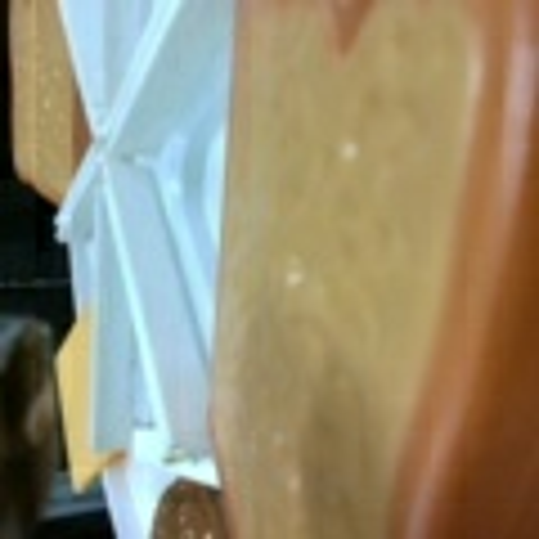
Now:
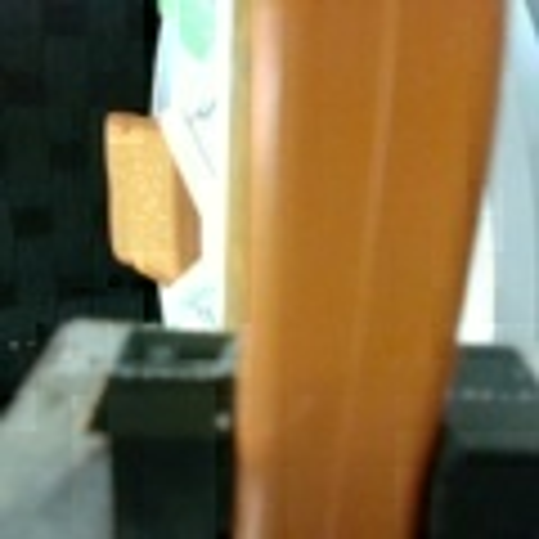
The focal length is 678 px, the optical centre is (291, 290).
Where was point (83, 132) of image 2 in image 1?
hidden
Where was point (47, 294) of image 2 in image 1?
out of view
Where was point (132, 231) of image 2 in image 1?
[33, 140]
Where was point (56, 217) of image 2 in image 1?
out of view
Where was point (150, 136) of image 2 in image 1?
[50, 6]
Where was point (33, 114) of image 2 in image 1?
out of view
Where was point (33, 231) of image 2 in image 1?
out of view
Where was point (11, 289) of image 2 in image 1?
out of view
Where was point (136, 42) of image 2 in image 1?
out of view
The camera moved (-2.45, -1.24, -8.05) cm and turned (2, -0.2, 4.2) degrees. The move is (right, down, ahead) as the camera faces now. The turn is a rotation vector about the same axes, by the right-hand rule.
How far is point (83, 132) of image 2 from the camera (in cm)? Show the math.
Match in image 1: hidden, so can't triangulate
Depth ~ 66.3 cm
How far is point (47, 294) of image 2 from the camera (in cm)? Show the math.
Match in image 1: out of view, so can't triangulate
Depth ~ 69.8 cm
